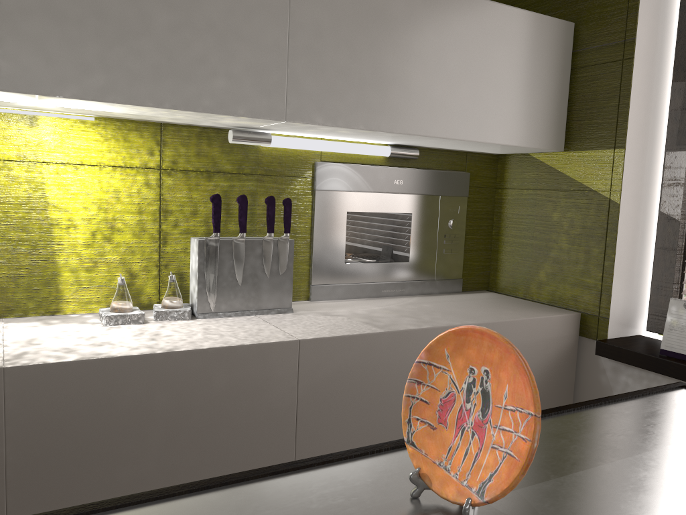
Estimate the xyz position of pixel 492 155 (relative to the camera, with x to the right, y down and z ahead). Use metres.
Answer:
(0.59, -0.40, 2.35)

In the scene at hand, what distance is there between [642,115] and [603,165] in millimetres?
193

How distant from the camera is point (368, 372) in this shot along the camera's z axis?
161cm

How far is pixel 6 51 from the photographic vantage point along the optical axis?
1.22m

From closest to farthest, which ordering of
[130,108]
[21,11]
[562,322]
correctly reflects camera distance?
[21,11] → [130,108] → [562,322]

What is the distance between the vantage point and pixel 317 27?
5.09 feet

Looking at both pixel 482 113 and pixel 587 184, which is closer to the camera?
pixel 482 113

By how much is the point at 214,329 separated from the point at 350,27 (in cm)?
88

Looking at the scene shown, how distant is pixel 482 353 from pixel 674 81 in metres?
1.70

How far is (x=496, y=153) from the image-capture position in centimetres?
229

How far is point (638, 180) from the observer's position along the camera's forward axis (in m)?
1.93

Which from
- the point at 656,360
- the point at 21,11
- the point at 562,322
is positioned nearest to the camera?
the point at 21,11

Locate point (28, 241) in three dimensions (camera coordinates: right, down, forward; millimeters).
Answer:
(-834, -44, 1575)

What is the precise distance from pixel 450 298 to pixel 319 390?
828 millimetres

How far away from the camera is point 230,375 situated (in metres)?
1.41

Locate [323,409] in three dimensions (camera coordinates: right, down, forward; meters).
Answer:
(-0.05, 0.40, 1.55)

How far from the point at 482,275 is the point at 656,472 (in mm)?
1680

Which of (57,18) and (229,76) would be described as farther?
(229,76)

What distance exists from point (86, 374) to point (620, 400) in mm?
1034

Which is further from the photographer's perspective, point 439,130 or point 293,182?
point 293,182

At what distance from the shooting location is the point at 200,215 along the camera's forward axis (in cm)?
180

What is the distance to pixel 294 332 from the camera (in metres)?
1.56

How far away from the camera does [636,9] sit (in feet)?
6.04
